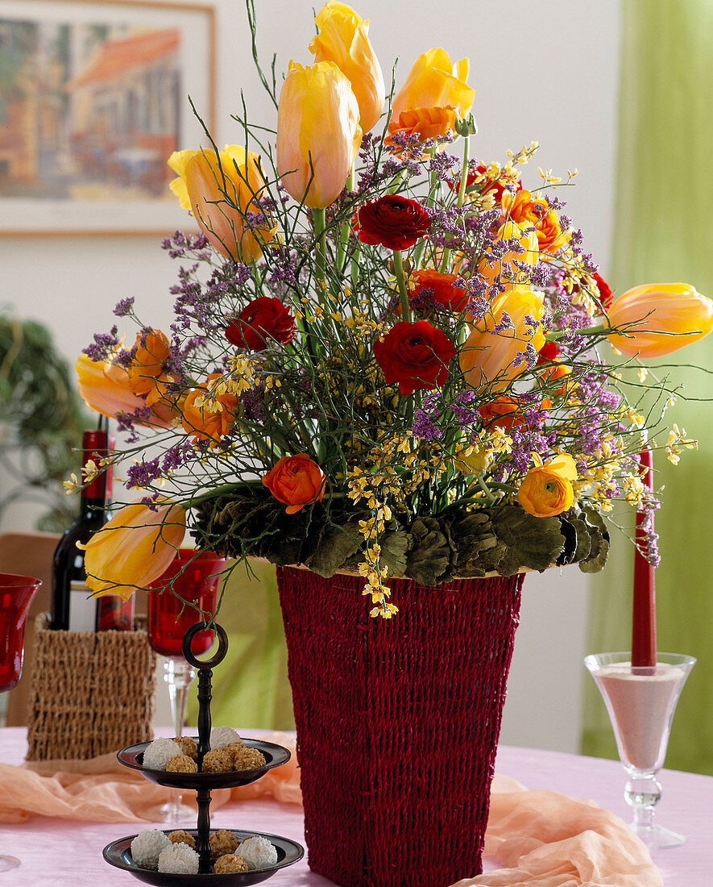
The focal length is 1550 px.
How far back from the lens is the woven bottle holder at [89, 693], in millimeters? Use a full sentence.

Relative to the camera, the woven bottle holder at [89, 693] sits at a depth of 1243 millimeters.

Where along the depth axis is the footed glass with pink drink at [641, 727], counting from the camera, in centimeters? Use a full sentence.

The camera is separated from the footed glass with pink drink at [641, 727] by 112.3 centimeters.

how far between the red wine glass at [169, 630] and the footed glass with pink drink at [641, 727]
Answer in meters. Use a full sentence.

The vector from the red wine glass at [169, 630] to the footed glass with pink drink at [641, 727] has a length of 0.360 meters.

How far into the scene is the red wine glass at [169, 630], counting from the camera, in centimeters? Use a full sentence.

The depth of the red wine glass at [169, 630] is 118.2 centimeters.

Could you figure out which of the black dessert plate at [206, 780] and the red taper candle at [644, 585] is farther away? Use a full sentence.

Out of the black dessert plate at [206, 780] and the red taper candle at [644, 585], the one further from the camera is the red taper candle.

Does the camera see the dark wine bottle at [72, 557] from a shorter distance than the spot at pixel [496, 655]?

No.

